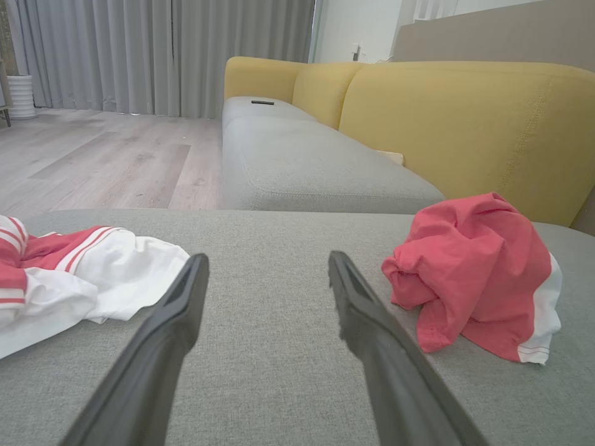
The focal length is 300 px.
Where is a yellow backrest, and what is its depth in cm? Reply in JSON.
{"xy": [503, 127], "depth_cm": 69.9}
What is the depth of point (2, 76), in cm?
227.3
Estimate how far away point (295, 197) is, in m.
0.706
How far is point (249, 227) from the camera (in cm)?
42.7
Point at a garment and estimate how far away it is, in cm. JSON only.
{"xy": [472, 269], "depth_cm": 23.4}
